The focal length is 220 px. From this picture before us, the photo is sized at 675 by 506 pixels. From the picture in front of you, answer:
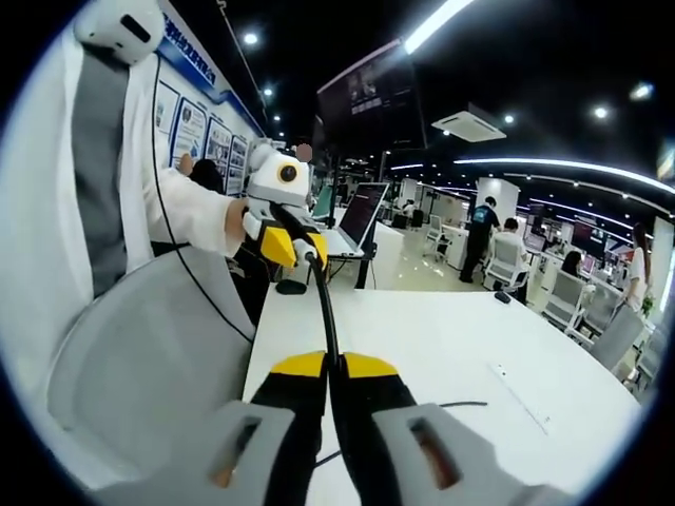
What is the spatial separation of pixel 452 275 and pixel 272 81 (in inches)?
182.46

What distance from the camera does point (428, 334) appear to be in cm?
56.9

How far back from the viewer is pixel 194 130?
186.9 cm

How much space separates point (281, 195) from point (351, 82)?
0.716m

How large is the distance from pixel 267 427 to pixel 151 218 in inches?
15.44

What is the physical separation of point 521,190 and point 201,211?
7264mm

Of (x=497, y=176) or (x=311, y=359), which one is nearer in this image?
(x=311, y=359)

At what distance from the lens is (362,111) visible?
2.232 feet

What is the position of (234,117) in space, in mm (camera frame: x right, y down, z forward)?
(-1648, -2227, 2842)

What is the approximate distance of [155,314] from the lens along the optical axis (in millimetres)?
225

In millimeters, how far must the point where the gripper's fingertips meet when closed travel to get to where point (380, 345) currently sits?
427

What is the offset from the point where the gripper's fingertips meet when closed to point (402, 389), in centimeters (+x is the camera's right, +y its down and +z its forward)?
(2.1, -1.0, -5.4)

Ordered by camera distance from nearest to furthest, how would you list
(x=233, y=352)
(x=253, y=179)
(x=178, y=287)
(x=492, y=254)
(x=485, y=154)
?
(x=253, y=179)
(x=178, y=287)
(x=233, y=352)
(x=492, y=254)
(x=485, y=154)

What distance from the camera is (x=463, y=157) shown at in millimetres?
4453

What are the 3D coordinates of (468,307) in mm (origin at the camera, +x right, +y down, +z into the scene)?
(530, 211, 760)

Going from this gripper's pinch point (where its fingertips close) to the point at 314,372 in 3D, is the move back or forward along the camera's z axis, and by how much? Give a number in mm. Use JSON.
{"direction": "back", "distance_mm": 41}

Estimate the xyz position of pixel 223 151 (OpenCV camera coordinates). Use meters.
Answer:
(-1.702, -1.556, 2.780)

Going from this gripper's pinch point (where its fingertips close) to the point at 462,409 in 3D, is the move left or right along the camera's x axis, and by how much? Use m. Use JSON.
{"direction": "right", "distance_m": 0.244}

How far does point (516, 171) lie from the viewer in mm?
4152

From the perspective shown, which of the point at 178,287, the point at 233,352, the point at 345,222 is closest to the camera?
the point at 178,287

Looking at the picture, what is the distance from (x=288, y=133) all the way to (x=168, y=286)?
5.117 meters

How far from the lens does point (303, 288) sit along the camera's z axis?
725 millimetres

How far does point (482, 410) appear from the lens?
0.291 m

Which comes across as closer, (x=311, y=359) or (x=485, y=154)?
(x=311, y=359)

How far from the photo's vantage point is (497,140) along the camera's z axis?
121.05 inches

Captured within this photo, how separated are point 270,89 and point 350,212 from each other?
3.680 meters

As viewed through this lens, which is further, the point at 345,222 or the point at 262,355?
the point at 345,222
